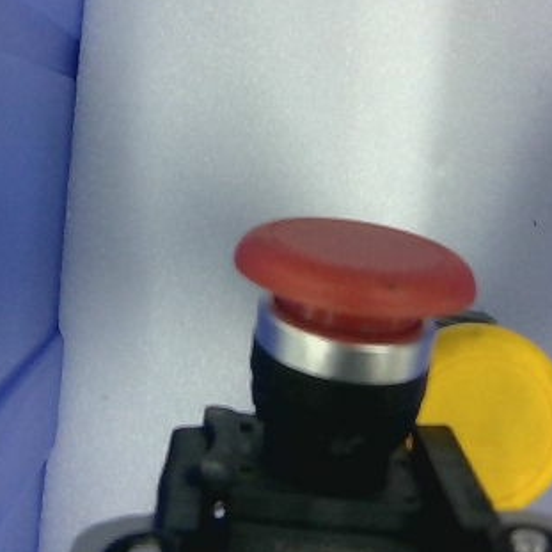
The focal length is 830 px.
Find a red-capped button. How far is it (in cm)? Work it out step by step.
Pixel: (346, 279)
Edges: (243, 272), (475, 287)
Span in pixels = sqrt((475 - 243)**2 + (287 - 272)**2) = 232 px
Actual span ~ 4.0 cm
Distance = focal length * actual span / span in pixels = 830 * 4.0 / 232 = 14.3 cm
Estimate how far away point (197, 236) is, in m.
0.234
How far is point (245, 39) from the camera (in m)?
0.232
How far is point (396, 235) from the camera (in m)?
0.160
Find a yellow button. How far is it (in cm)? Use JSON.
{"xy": [497, 389], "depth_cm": 16.1}
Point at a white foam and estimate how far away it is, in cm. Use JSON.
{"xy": [394, 52], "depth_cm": 23.4}
